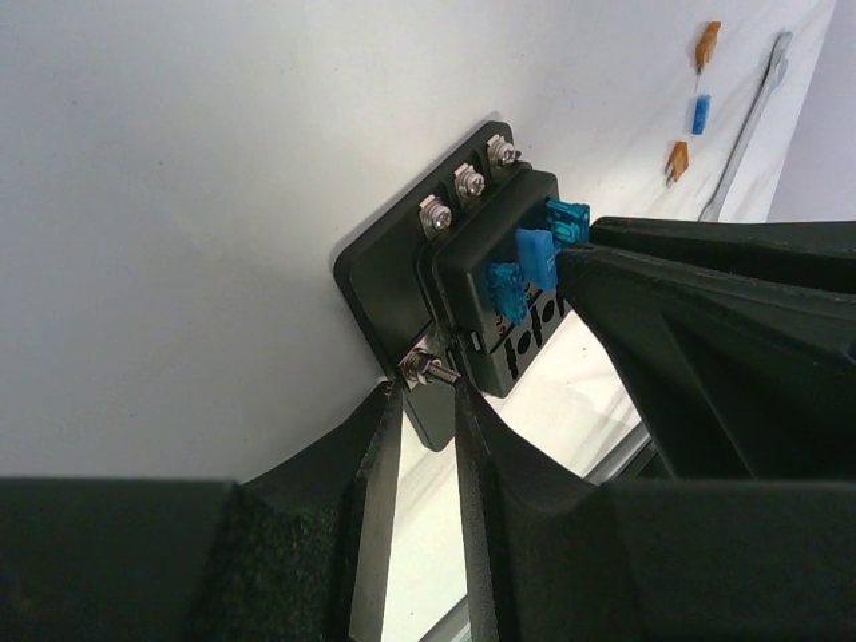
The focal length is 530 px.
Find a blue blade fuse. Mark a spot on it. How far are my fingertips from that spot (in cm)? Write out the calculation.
Where the fingertips would meet: pixel (406, 386), depth ~ 15.0 cm
Blue blade fuse: pixel (566, 217), depth ~ 14.6 cm
Ahead = object depth - fingertip depth = 14.6 - 15.0 = -0.4 cm
Right of the fingertips ~ 4.5 cm
Down from the fingertips ~ -4.8 cm
Distance = sqrt(ahead**2 + right**2 + down**2) = sqrt((-0.4)**2 + 4.5**2 + (-4.8)**2) = 6.6 cm
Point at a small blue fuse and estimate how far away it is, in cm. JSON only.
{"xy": [537, 253], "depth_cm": 14.0}
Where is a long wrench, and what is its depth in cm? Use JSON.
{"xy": [777, 67], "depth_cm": 37.2}
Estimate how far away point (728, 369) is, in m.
0.112
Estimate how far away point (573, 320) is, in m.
0.246
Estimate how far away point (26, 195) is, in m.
0.077
